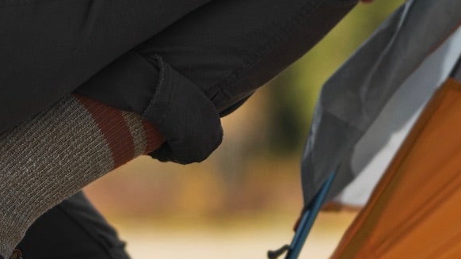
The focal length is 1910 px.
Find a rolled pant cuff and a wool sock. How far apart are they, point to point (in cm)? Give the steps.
Rolled pant cuff: at (161, 104), depth: about 158.3 cm
Wool sock: at (22, 173), depth: about 156.2 cm
Offset across the image: about 12.8 cm
Depth offset = 158.3 - 156.2 = 2.1 cm
Distance = sqrt(offset across the image^2 + depth offset^2) = sqrt(12.8^2 + 2.1^2) = 13.0 cm
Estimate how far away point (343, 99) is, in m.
1.849
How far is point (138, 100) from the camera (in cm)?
158.2
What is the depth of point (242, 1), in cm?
162.4
